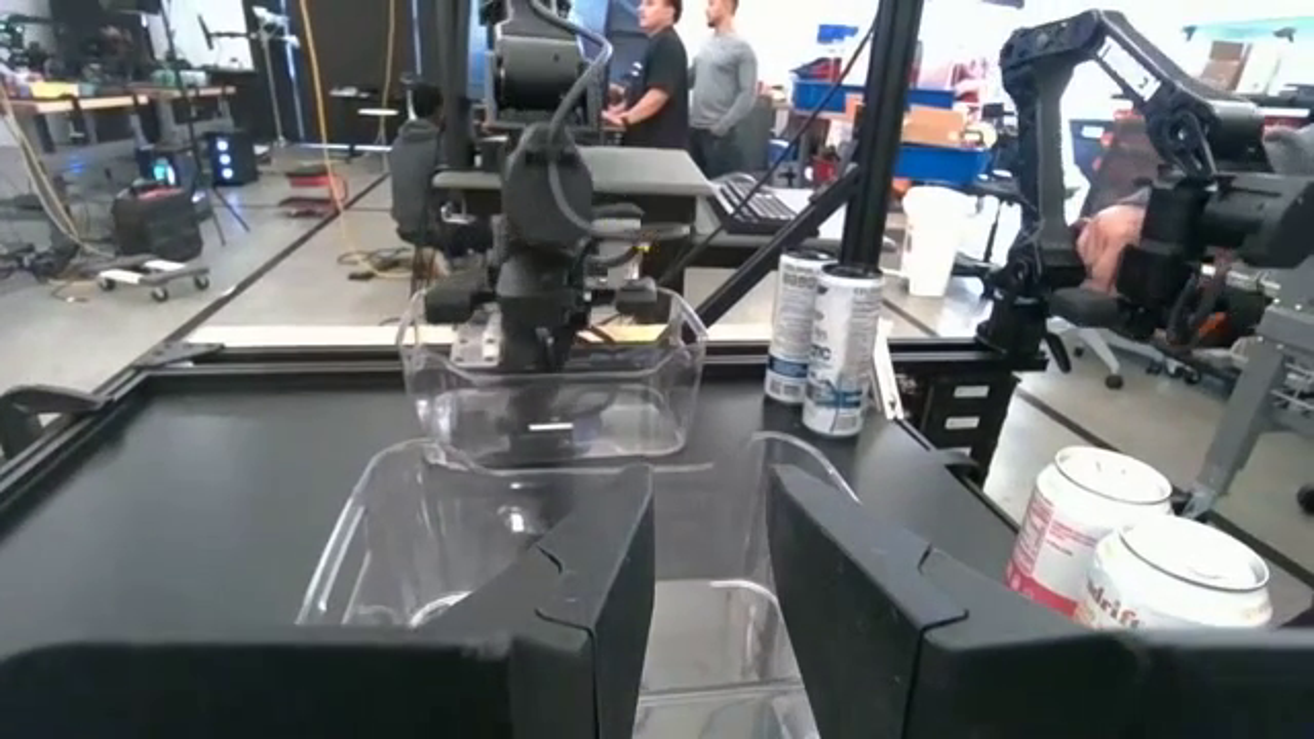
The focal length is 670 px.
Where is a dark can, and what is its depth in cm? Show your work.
Pixel: (822, 339)
Opposite edges: (833, 438), (854, 269)
Apparent size = sqrt((854 - 833)**2 + (438 - 269)**2) = 170 px
Actual size ~ 15.6 cm
Depth = focal length * actual size / apparent size = 670 * 15.6 / 170 = 61.5 cm
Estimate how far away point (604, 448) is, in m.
0.566
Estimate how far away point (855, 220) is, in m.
0.709
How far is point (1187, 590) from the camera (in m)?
0.276
